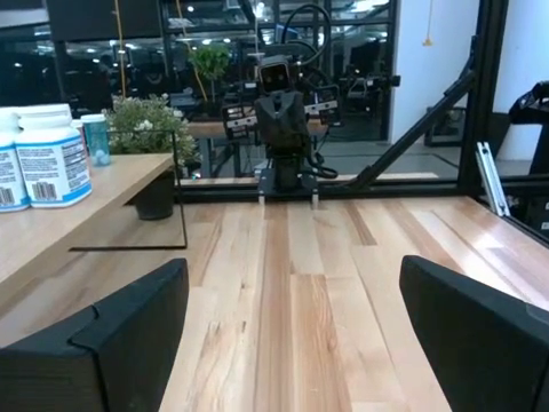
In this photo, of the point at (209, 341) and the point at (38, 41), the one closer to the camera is the point at (209, 341).
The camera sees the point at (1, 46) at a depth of 325 cm.
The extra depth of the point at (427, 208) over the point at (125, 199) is 33 cm.
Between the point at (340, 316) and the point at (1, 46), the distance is 414 cm.
